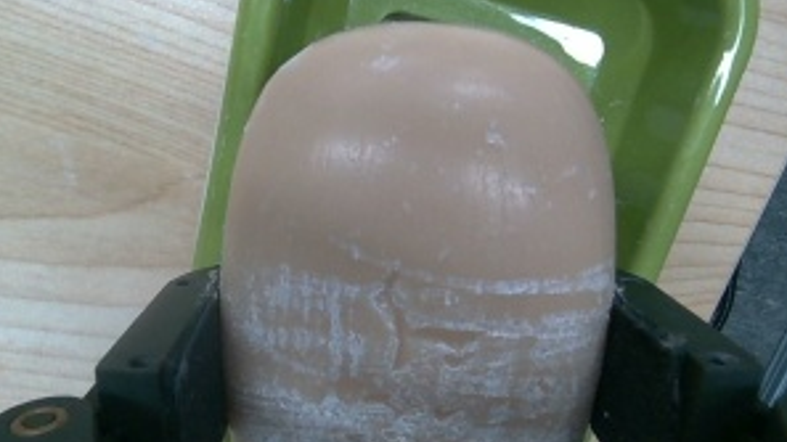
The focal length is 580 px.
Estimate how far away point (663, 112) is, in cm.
11.8
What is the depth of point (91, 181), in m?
0.144
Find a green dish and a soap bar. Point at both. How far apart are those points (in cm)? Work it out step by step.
Green dish: at (650, 33), depth ≈ 12.4 cm
Soap bar: at (414, 281), depth ≈ 6.8 cm
Difference across the image ≈ 7.8 cm
Depth difference = 12.4 - 6.8 = 5.6 cm
Straight-line distance = sqrt(difference across the image^2 + depth difference^2) = sqrt(7.8^2 + 5.6^2) = 9.6 cm
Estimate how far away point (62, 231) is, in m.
0.147
